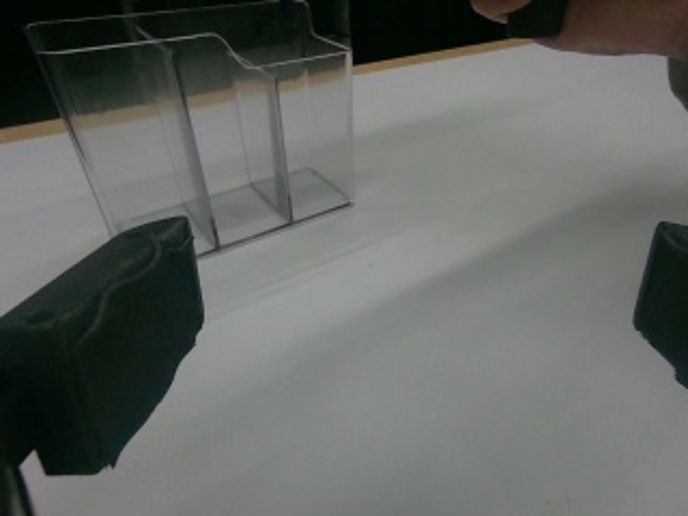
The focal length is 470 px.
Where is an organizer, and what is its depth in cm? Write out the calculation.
Pixel: (203, 93)
Edge pixels: (73, 142), (351, 116)
Size in pixels = √((351 − 73)² + (142 − 116)²) = 279 px
Physical size ≈ 12.8 cm
Depth = focal length × physical size / size in pixels = 470 × 12.8 / 279 = 21.6 cm
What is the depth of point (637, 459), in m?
0.152
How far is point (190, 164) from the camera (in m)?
0.210
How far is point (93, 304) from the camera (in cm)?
6.3
